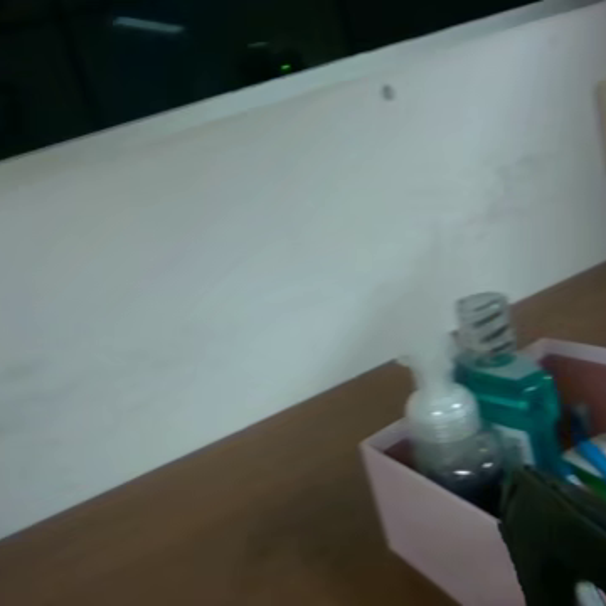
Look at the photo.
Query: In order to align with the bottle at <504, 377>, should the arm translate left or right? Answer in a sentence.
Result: Relative to my fingers, the bottle at <504, 377> is on my right.
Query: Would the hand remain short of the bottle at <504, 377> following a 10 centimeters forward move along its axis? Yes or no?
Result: Yes
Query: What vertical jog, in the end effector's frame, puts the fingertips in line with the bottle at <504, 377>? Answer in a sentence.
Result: The TCP, moving up or down in the gripper's own frame to center on the bottle at <504, 377>, needs to go 11.3 centimeters down.
